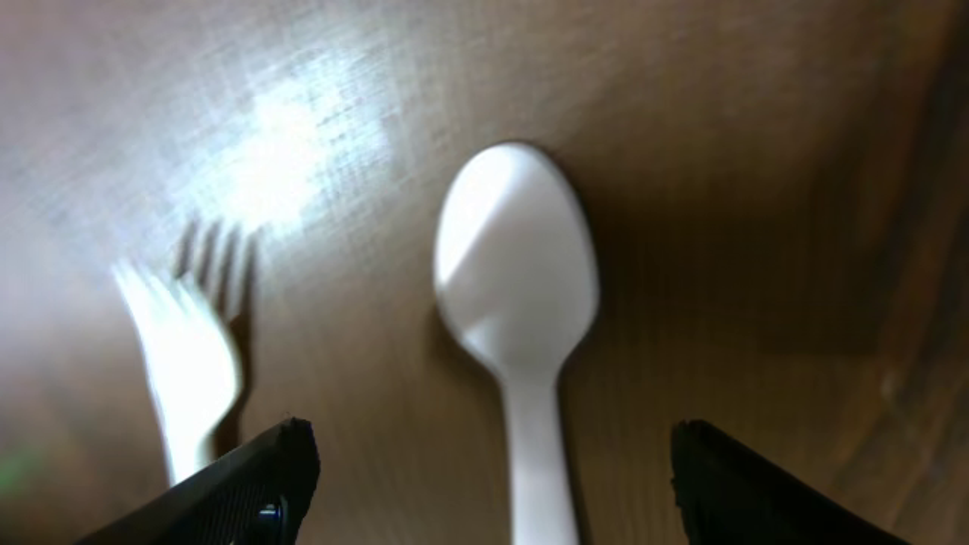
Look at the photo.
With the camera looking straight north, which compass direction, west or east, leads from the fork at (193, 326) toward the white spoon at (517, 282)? East
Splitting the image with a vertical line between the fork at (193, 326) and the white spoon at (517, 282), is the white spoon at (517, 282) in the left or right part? Right
